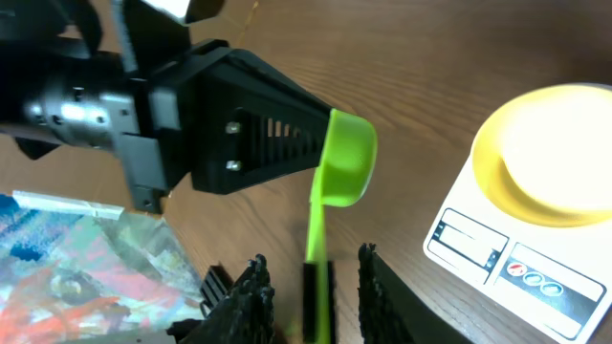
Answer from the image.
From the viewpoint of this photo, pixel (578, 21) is 0.327m away.
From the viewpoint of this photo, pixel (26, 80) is 0.149m away.
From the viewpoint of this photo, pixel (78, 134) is 0.153m away.
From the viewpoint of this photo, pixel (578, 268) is 0.260m away.
